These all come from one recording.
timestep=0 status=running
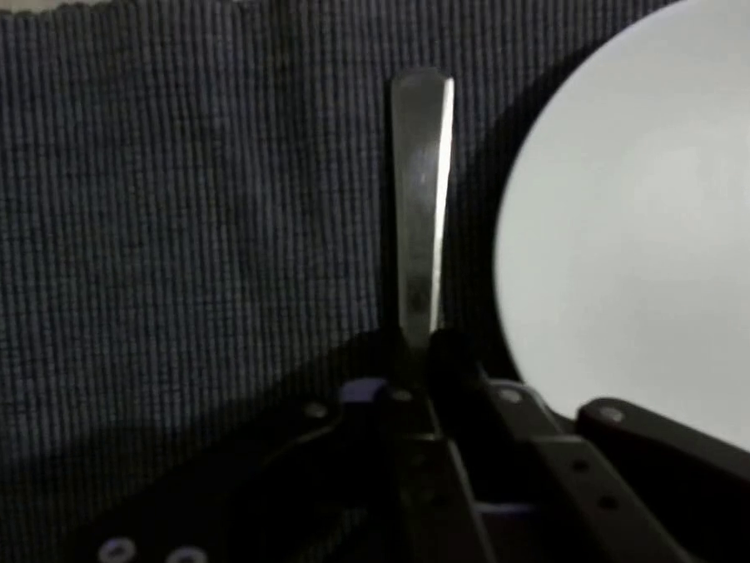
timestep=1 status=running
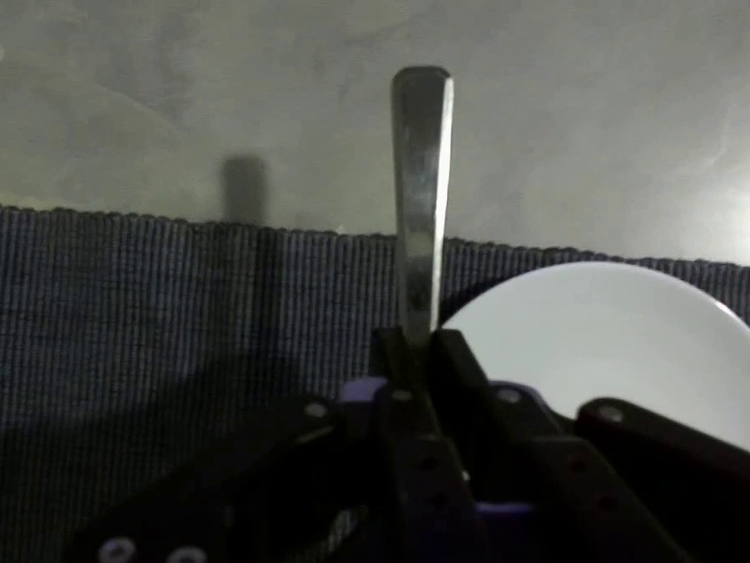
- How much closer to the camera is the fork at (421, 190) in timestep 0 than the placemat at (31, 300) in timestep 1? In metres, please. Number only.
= 0.051
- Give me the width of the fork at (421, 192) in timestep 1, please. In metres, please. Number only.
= 0.013
